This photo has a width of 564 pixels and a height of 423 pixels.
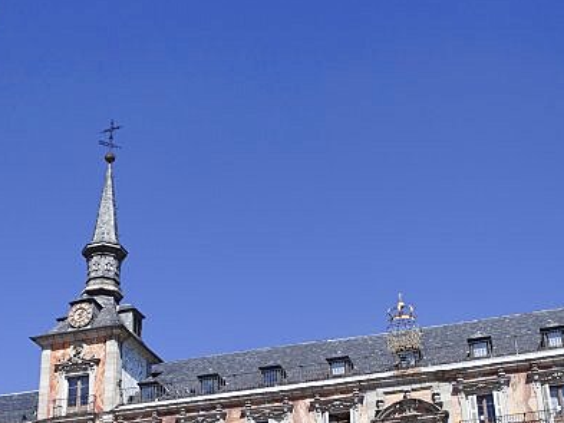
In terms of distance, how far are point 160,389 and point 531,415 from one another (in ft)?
49.6

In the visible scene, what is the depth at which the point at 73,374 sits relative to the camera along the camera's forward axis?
39763 millimetres

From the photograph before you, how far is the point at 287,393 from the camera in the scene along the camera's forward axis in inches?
1469

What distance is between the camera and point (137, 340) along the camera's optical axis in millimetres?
41806

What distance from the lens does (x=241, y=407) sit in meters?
37.5

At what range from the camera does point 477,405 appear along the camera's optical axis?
3575cm

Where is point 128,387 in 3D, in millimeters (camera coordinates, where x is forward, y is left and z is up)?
(40373, 6415, -7377)

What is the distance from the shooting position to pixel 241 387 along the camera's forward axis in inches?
1548

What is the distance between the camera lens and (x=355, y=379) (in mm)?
36867

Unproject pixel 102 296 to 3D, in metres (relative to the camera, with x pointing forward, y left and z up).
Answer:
(42.69, 7.88, -3.73)

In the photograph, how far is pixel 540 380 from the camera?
35.5 metres

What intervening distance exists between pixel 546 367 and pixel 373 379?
20.3ft

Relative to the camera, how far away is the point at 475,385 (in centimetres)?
3602

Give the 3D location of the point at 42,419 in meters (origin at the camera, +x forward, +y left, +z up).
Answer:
(38.83, 9.68, -8.41)
